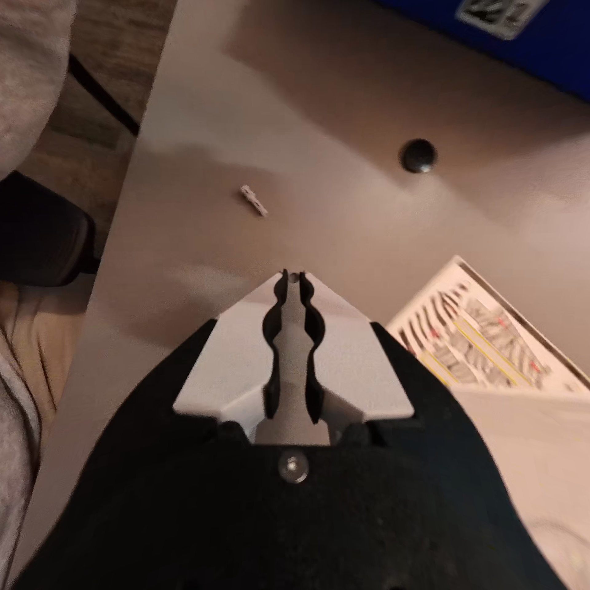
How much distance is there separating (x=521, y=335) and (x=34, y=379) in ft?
1.33

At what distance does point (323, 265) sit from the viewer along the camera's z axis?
0.18 metres

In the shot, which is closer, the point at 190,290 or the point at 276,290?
the point at 276,290

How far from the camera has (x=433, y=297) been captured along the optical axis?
18.4cm

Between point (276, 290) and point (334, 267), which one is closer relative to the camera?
point (276, 290)

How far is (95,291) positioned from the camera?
0.19m

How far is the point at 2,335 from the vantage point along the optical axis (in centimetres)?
22.3

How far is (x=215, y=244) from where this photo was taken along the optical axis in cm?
18.6

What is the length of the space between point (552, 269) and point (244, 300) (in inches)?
8.90

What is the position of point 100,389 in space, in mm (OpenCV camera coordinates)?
(-146, 71, 185)

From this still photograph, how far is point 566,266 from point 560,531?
0.18 m

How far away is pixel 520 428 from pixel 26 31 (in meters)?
0.35

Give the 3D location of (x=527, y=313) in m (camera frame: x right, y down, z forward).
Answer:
(0.171, 0.013, 0.183)

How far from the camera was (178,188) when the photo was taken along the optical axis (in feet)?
0.61

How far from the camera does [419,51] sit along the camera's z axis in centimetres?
18.4

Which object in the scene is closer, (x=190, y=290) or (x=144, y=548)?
(x=144, y=548)

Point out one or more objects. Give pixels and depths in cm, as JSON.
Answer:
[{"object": "grey table", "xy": [319, 127], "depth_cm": 18.5}]

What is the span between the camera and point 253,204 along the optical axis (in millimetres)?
186
